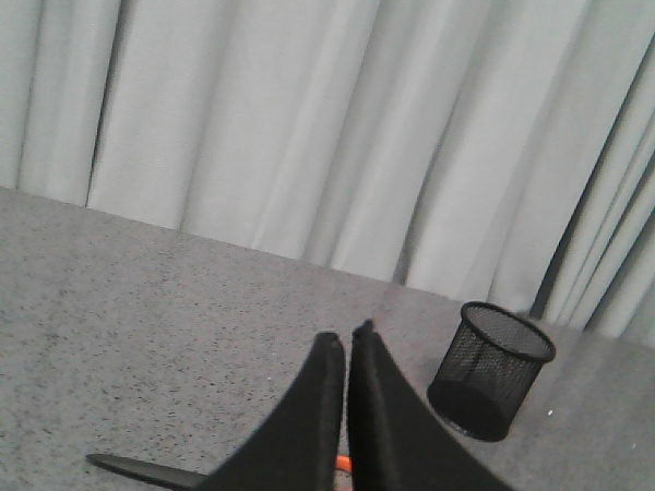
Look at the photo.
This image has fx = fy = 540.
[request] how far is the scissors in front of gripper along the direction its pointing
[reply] 158 millimeters ahead.
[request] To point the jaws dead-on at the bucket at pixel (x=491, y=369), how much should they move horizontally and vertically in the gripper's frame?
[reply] The in-plane displacement from the gripper axis to the bucket at pixel (x=491, y=369) amounts to 127 millimeters to the right and 215 millimeters down.
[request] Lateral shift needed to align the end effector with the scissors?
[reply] 122 millimeters to the left to line up with the scissors.
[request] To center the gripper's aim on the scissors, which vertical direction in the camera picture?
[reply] Shift down, then it points at the scissors.
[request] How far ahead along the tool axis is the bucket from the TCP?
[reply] It's 294 millimeters.
